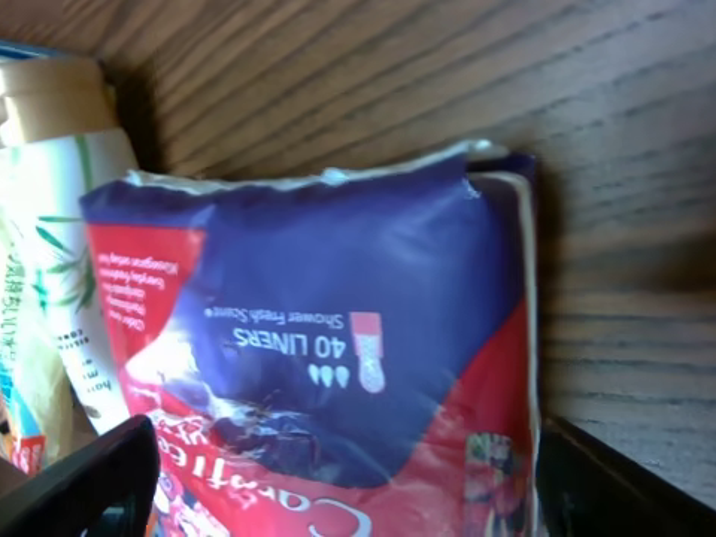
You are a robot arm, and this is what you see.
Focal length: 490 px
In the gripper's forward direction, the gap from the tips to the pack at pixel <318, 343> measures 1.2 centimetres.
